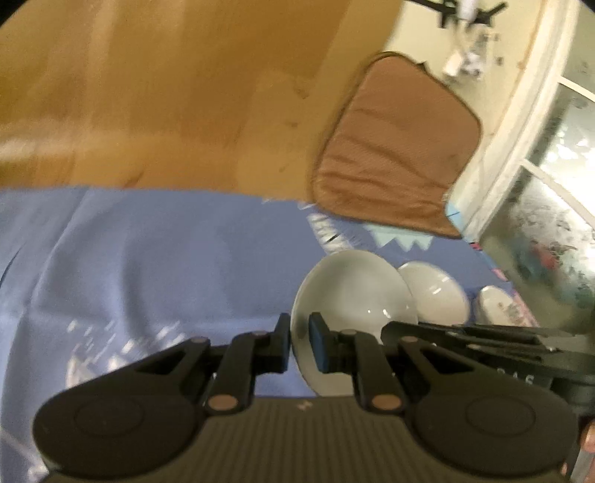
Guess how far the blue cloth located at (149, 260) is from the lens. 24 cm
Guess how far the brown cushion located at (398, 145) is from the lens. 47 cm
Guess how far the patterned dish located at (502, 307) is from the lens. 33 cm
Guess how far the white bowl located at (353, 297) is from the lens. 16 cm
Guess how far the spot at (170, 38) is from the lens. 25 cm
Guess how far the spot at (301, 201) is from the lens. 43 cm
